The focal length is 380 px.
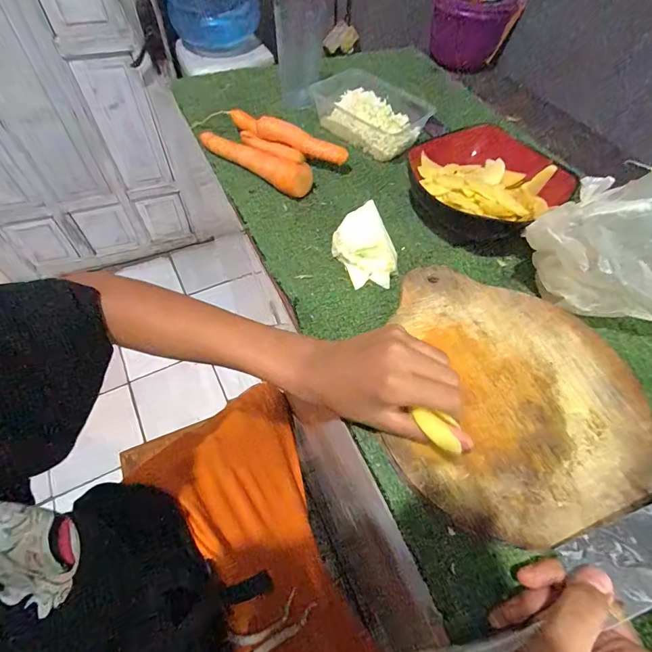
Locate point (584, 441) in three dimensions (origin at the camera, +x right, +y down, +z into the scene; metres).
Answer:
(0.209, 0.094, 0.307)

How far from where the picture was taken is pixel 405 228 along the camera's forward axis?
482mm

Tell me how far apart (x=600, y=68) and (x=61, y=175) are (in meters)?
1.603

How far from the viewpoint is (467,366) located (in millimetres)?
344

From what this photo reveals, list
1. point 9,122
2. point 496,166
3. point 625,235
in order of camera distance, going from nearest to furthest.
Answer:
point 625,235, point 496,166, point 9,122

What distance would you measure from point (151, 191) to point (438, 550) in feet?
5.298

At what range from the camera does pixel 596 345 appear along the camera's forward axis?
0.358 metres

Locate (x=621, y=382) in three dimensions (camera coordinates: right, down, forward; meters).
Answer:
(0.262, 0.050, 0.336)

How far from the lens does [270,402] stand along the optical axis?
740mm

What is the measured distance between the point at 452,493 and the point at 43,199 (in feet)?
5.545

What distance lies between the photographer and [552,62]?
651 millimetres

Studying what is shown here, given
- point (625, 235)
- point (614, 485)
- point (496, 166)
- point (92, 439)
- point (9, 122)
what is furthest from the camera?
point (9, 122)

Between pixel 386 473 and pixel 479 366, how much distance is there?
0.421ft

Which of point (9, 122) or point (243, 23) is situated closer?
point (243, 23)

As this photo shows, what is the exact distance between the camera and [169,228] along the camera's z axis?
1.678 meters

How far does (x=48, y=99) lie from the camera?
3.937ft

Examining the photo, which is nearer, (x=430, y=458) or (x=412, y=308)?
(x=430, y=458)

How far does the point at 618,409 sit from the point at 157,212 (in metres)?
1.687

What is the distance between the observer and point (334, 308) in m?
0.397

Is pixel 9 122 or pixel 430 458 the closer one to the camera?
pixel 430 458

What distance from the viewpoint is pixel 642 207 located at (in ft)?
0.999

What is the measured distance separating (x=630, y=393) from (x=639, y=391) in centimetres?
1.1

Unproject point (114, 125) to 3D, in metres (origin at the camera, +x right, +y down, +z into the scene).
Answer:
(-0.723, -0.686, 1.296)
